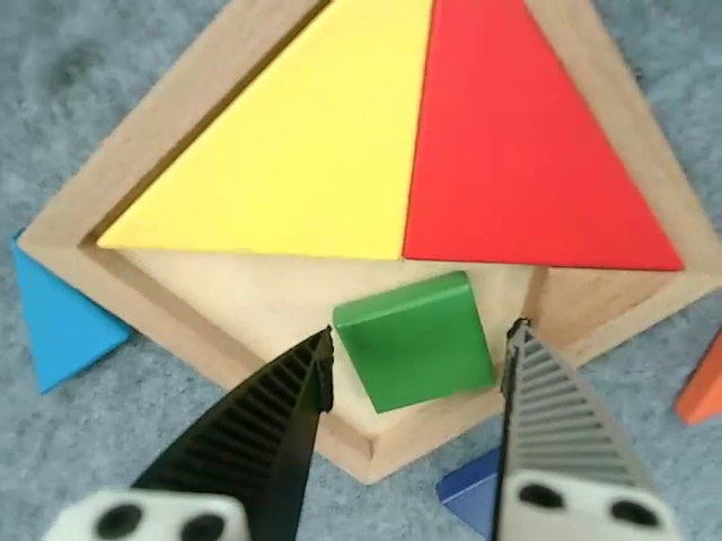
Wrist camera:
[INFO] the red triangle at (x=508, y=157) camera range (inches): 4.1
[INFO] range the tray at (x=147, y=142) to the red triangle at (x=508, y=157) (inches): 2.9
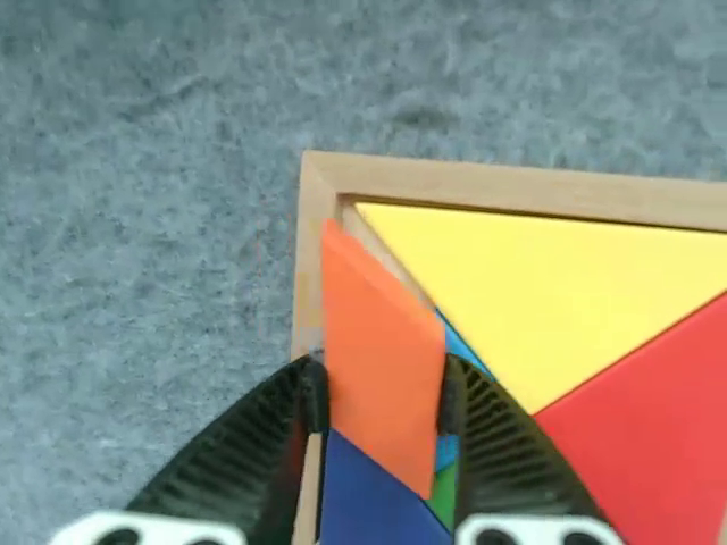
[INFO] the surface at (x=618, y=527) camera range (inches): 5.0
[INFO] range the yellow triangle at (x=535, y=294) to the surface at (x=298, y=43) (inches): 3.4
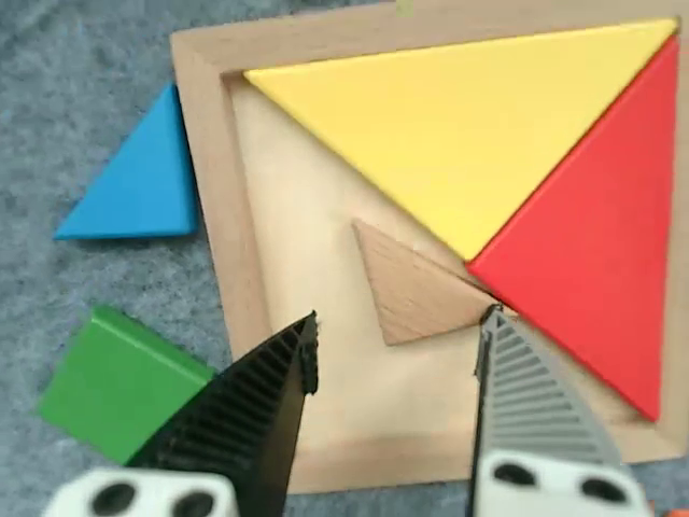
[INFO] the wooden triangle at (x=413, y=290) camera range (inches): 4.8
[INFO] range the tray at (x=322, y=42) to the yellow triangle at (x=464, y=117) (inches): 1.4
